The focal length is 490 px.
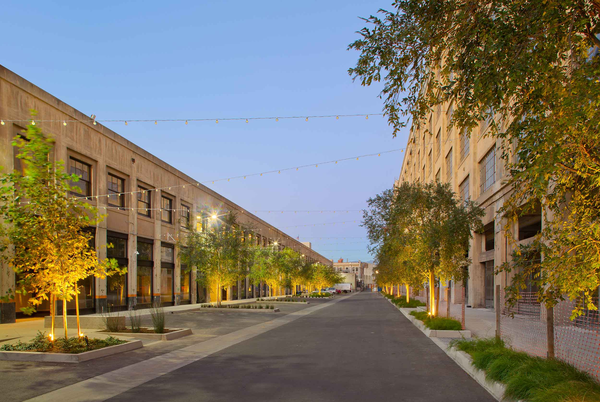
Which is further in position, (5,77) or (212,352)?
(5,77)

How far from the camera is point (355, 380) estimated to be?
950cm

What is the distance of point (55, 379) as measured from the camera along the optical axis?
9555 mm

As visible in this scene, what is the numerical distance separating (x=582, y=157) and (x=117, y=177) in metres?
29.7

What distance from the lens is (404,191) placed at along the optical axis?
23.9 metres

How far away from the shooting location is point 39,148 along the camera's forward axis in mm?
12312

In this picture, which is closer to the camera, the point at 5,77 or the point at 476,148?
the point at 5,77

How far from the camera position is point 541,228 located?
2273cm

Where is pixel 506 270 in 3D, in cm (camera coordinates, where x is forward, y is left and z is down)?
(714, -298, 101)

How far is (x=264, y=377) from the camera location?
9.73 metres

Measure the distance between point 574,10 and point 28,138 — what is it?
12494 mm

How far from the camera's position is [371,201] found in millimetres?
28078

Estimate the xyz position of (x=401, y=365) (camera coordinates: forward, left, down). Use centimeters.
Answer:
(1109, -228, 371)

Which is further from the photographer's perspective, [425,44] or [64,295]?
[64,295]

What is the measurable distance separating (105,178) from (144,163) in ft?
18.7

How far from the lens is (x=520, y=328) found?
16.2 metres

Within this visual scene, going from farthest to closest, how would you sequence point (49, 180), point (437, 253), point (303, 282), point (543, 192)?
point (303, 282)
point (437, 253)
point (49, 180)
point (543, 192)

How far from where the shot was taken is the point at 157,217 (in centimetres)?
3659

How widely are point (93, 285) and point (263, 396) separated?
2273 cm

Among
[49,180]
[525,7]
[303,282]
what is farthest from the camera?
[303,282]

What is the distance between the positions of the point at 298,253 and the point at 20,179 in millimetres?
58548

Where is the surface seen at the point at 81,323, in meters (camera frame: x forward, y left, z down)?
(18.98, 8.37, 4.69)

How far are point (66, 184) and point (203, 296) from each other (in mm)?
34024
